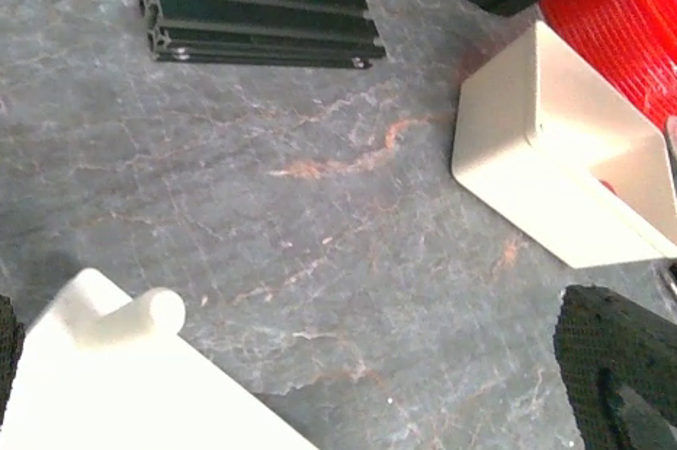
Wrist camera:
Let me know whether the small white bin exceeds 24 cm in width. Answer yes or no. no
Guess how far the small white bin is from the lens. about 34.2 cm
